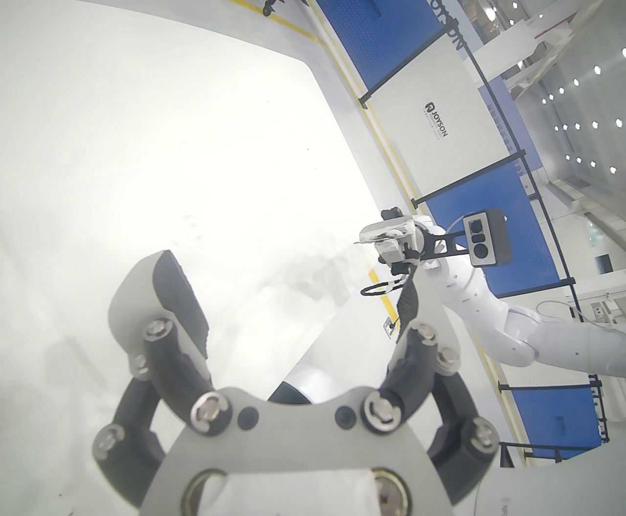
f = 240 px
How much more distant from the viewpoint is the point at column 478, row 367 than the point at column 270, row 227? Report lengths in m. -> 2.5 m
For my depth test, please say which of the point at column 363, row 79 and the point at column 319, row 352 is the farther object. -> The point at column 363, row 79
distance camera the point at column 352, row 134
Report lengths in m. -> 2.5 m
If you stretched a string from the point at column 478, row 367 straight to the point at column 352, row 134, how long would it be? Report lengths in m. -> 3.3 m
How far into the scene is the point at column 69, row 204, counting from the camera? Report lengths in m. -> 0.2 m
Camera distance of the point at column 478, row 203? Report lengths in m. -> 2.6 m
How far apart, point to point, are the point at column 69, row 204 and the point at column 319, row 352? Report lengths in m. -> 1.2 m
